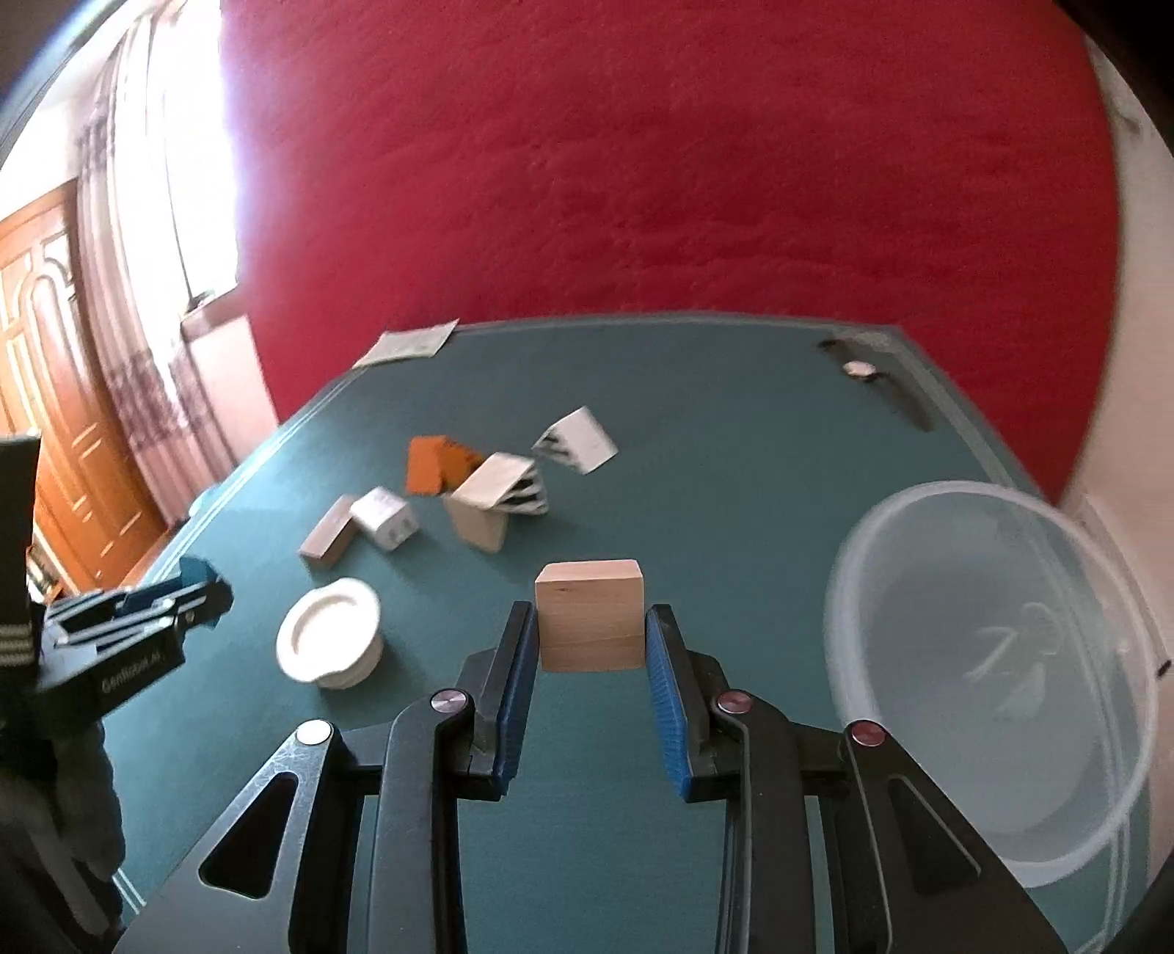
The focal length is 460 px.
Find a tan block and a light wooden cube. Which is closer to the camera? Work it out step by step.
Tan block: at (483, 528), depth ≈ 24.4 cm
Light wooden cube: at (588, 604), depth ≈ 12.0 cm
Compare the depths: 12.0 < 24.4
Closer: light wooden cube
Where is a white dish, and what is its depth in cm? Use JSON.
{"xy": [328, 641], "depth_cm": 19.3}
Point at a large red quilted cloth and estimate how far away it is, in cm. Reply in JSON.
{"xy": [544, 130], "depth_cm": 44.2}
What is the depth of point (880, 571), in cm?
18.5
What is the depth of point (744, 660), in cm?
18.3
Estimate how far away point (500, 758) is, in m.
0.067
